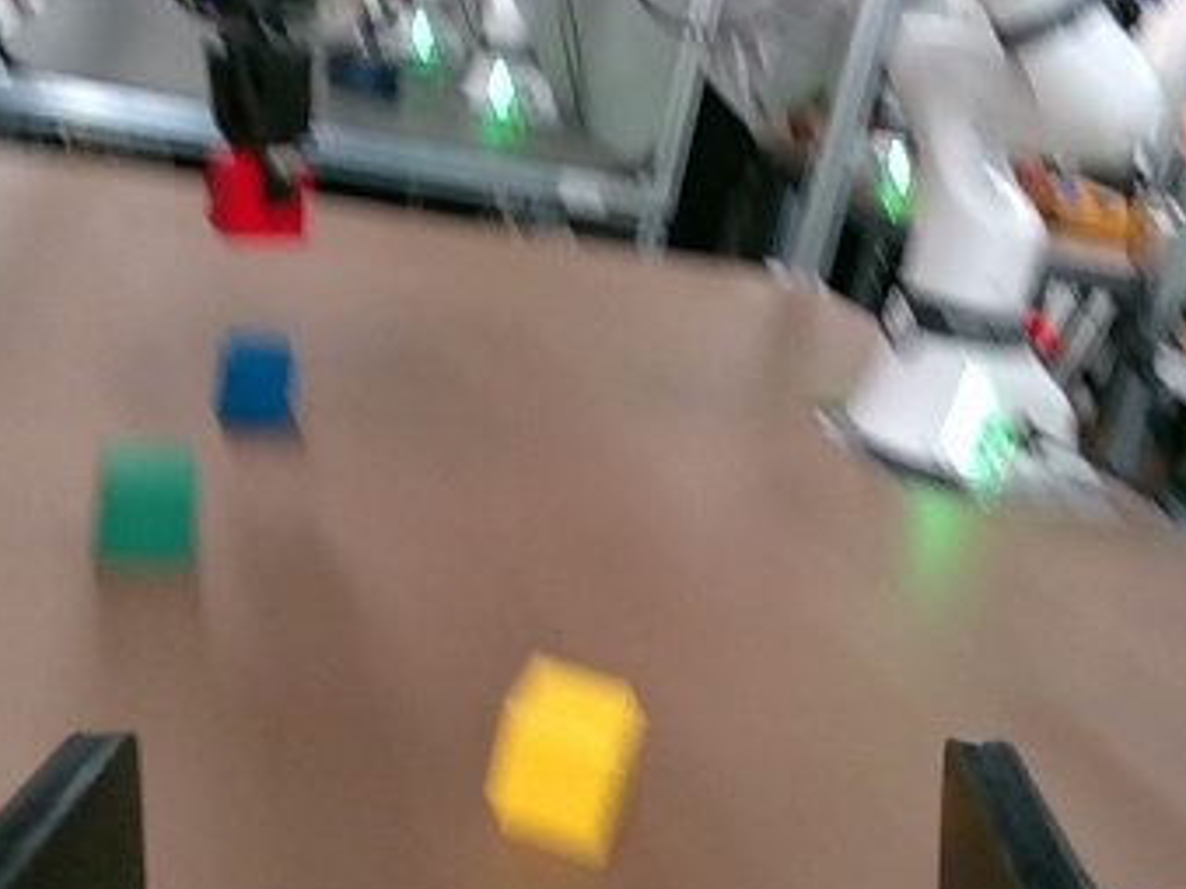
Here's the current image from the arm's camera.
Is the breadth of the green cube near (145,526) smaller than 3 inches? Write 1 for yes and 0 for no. 1
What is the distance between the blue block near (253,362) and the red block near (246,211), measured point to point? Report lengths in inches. roughly 6.9 inches
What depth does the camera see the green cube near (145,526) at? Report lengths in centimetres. Close to 73.3 centimetres.
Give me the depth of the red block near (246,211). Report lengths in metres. I'd say 0.812 metres.
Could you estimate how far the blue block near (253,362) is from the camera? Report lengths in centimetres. I'd estimate 95.1 centimetres.
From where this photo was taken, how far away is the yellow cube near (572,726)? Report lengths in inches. That's 22.9 inches.
